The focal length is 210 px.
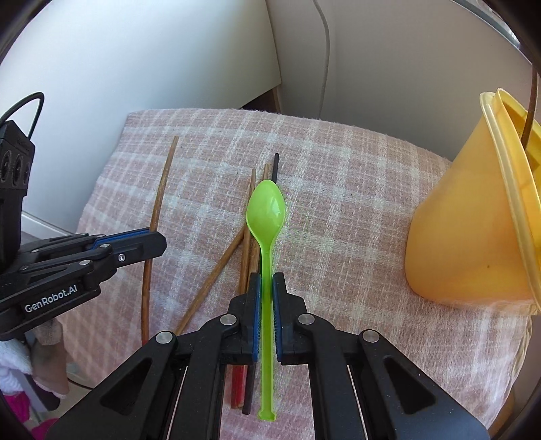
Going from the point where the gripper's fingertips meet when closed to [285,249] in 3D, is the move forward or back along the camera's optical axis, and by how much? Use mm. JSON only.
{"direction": "forward", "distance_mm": 39}

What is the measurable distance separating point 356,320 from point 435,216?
0.10 meters

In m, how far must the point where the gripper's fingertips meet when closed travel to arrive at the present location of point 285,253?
0.04

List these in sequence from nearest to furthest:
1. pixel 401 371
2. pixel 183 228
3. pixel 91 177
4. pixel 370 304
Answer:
pixel 401 371, pixel 370 304, pixel 183 228, pixel 91 177

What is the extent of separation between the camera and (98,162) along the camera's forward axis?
0.909 feet

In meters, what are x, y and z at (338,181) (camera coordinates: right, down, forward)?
(0.066, -0.040, 0.179)

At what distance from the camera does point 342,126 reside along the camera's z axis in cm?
20.1

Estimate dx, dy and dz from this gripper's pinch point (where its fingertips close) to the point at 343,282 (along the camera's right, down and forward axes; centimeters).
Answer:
(6.0, 0.9, 2.3)

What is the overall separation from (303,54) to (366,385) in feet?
1.50

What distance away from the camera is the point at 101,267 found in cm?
9.9

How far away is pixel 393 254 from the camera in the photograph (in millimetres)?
151

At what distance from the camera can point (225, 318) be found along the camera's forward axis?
7.4 cm

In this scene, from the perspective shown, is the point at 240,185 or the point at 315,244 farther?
the point at 240,185

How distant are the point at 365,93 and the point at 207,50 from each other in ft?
0.93

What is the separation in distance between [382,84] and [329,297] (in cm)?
30.7

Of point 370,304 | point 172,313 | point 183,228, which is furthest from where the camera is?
point 183,228

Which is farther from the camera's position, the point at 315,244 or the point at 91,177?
the point at 91,177

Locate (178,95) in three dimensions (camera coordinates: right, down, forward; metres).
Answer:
(-0.162, -0.238, 0.304)

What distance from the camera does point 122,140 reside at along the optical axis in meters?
0.26

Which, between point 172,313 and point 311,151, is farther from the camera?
point 311,151

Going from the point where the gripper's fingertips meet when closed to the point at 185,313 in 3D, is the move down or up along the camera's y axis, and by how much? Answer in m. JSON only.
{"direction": "down", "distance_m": 0.042}

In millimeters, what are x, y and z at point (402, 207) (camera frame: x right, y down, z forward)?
(125, -16, 161)

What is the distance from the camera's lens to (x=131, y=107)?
257 millimetres

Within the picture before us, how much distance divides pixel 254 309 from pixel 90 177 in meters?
0.40

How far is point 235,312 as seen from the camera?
82 mm

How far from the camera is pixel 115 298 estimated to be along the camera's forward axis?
178mm

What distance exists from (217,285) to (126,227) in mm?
136
